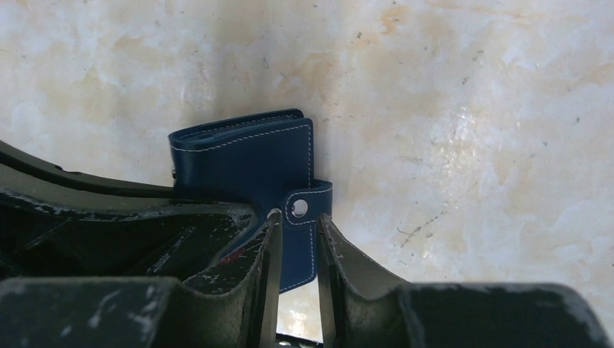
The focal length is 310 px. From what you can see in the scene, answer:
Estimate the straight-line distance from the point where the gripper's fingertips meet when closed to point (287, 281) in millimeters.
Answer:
57

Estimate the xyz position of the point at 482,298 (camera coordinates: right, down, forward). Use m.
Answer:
(0.018, 0.013, 0.033)

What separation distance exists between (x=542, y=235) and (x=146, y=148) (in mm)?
246

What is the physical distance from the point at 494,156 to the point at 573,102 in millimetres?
45

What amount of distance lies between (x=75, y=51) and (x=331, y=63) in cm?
16.1

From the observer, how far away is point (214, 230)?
0.147m

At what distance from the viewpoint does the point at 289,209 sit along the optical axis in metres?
0.169

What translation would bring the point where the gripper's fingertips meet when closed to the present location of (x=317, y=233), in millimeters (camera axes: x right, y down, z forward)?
(9, 10, 17)

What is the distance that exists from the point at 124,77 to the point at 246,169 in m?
0.111

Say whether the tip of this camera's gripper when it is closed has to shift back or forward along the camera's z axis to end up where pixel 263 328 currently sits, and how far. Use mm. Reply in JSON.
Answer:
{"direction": "back", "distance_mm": 53}

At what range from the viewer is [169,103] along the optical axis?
193mm

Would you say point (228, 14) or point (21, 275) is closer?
point (21, 275)

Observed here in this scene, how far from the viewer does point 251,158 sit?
0.494 feet

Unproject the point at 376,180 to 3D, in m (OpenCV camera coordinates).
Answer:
(0.041, 0.002, 0.184)

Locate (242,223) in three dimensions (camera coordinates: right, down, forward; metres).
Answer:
(-0.033, 0.024, 0.157)

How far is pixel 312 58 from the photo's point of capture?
17.4cm

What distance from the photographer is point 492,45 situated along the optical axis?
159 millimetres

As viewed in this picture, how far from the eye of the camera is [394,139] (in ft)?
0.582

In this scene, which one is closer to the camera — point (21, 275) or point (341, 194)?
point (21, 275)

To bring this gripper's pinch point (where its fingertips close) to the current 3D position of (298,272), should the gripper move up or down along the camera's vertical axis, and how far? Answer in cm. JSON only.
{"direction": "down", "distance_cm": 3.7}

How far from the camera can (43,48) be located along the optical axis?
19.7cm

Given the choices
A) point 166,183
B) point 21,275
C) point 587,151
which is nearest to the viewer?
point 21,275

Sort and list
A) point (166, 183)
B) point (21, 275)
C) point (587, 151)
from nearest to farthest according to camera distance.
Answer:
point (21, 275)
point (587, 151)
point (166, 183)

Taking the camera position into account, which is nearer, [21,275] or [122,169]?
[21,275]

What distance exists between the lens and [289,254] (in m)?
0.180

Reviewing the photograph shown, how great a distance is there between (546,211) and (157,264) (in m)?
0.201

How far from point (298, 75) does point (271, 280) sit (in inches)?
4.46
